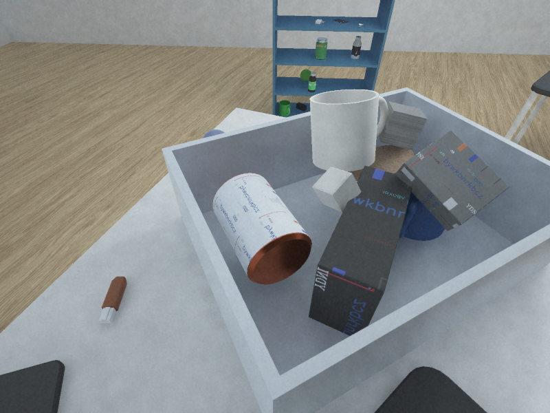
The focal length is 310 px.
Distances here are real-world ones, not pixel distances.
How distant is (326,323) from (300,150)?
254mm

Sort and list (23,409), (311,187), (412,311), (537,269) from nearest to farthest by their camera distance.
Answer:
(412,311) < (23,409) < (537,269) < (311,187)

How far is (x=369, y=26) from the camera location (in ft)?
5.561

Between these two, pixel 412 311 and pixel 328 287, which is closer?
pixel 412 311

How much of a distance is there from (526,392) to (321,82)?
2.022 metres

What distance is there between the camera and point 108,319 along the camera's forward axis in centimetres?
33.5

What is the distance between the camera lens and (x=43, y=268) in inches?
48.07

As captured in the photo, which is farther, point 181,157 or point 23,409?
point 181,157

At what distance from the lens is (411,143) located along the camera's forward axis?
433 mm

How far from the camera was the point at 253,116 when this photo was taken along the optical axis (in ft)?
2.231

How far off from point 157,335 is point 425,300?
268 mm

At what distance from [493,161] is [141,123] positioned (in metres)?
2.063

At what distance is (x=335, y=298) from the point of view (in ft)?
0.971

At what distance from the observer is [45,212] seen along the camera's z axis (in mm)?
1442

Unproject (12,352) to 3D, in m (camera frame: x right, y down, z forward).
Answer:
(-0.272, 0.151, 0.319)

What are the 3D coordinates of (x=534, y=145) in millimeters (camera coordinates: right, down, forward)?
(1576, -369, 1873)

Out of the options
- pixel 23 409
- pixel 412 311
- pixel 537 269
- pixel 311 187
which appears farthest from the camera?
pixel 311 187

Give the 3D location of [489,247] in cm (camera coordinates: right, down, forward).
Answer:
(29.1, 5.5, 41.8)

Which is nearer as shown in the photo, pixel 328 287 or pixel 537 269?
pixel 328 287

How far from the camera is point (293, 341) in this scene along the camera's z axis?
12.82 inches

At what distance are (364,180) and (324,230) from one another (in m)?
0.107

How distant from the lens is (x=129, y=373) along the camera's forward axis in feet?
1.002

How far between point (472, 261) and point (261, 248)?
295 mm
